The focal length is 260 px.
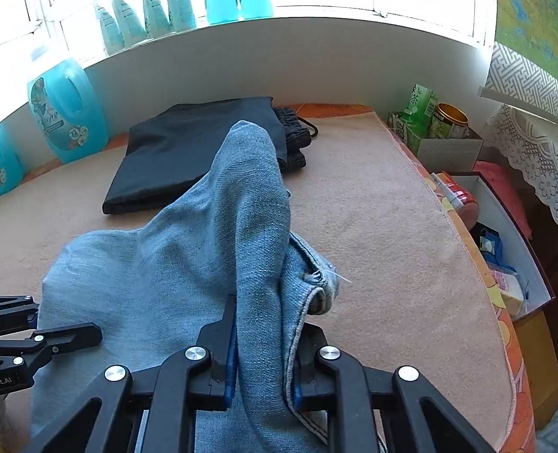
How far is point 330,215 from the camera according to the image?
0.269 metres

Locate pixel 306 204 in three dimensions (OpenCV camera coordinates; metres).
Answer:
(0.030, -0.024, 0.282)

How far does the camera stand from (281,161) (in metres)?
0.281

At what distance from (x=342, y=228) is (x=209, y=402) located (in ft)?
0.718

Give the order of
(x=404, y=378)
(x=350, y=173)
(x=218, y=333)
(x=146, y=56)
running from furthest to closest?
(x=146, y=56)
(x=350, y=173)
(x=218, y=333)
(x=404, y=378)

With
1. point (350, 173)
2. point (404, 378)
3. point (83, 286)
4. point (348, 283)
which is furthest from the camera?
point (350, 173)

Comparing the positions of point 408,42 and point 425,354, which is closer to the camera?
point 425,354

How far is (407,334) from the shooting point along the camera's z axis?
7.04 inches

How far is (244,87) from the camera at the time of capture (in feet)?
1.470

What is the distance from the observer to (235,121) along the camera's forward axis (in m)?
0.329

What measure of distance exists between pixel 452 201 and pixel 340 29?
0.354 metres

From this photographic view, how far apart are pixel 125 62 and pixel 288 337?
1.765 ft

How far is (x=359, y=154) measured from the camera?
1.143 ft

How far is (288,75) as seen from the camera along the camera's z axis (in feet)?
1.444

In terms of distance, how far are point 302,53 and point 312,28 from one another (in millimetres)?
55

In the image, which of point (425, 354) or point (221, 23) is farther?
point (221, 23)

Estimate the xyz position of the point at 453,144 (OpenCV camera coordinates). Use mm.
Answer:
(340, -162, 408)

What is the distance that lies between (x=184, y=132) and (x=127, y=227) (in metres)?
0.174

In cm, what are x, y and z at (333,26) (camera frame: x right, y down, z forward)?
(10.8, -36.4, 36.8)

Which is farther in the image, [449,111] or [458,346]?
[449,111]

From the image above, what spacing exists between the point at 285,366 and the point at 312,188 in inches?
9.58

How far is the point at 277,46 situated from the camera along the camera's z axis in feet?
1.293

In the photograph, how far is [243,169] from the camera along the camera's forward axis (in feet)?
0.341
